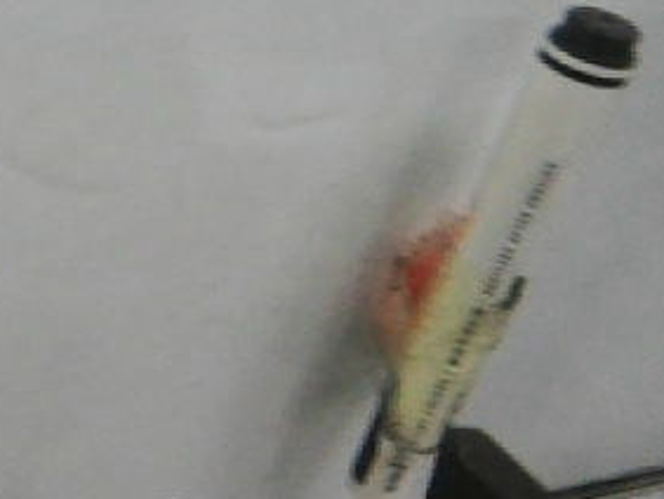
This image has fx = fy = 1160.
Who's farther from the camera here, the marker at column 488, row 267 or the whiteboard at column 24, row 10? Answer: The marker, I'd say.
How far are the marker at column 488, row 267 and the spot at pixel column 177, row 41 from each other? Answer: About 7.1 cm, straight-line.
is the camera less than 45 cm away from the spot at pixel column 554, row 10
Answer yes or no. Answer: yes
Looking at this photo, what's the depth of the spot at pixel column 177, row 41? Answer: The camera is 17.9 cm from the spot at pixel column 177, row 41.
